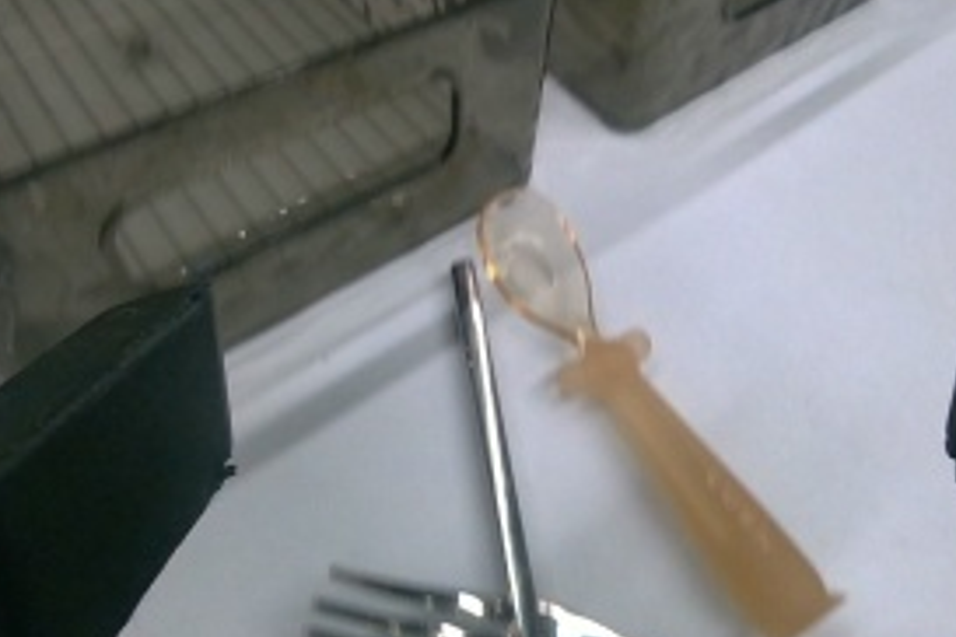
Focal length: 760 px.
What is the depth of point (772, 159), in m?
0.25
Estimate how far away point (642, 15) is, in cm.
21.9
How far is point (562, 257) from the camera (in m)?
0.22
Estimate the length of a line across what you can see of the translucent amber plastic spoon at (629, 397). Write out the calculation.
True size ≈ 13.7 cm
Edge pixels: (491, 204), (797, 631)
Size in pixels = √((797 − 491)² + (631 − 204)²) = 525 px
